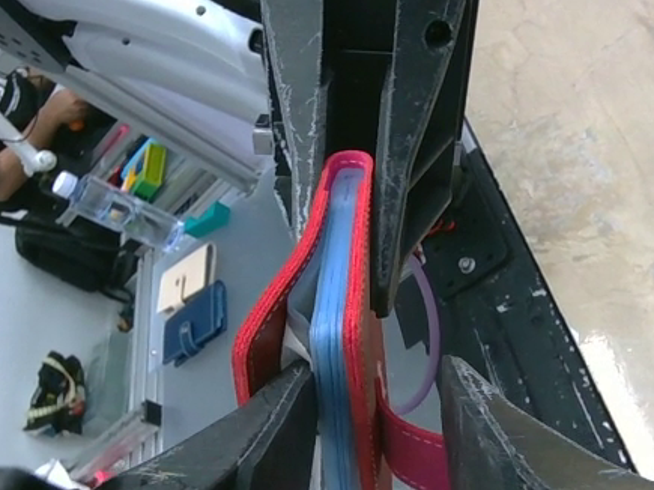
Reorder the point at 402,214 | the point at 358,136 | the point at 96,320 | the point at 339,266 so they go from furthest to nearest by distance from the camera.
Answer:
1. the point at 96,320
2. the point at 358,136
3. the point at 402,214
4. the point at 339,266

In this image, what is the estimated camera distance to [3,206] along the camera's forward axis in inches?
72.21

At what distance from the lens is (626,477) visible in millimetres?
70

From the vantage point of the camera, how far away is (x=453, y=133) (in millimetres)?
206

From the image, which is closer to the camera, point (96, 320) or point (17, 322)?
point (17, 322)

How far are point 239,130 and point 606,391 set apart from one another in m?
0.566

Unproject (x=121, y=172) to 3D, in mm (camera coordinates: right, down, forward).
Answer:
(-451, -158, 1368)

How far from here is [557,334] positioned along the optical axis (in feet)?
1.295

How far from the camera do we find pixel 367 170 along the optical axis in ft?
0.538

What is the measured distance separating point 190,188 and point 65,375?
67.87 inches

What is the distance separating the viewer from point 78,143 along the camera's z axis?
162.9 centimetres

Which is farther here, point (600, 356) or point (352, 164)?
point (600, 356)

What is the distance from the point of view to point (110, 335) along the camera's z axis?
2691 mm

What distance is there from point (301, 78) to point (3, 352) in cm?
269.7

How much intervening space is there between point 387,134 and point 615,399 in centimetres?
27.5

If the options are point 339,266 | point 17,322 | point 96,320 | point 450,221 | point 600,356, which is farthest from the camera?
point 96,320

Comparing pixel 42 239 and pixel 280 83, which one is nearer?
pixel 280 83

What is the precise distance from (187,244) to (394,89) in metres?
0.745

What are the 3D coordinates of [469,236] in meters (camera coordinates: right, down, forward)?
(0.119, -0.007, 0.485)

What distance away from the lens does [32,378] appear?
250.7 centimetres

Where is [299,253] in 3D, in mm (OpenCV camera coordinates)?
(-6, 2, 138)

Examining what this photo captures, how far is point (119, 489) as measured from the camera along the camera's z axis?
6.7 centimetres

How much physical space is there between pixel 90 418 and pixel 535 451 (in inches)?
104.71
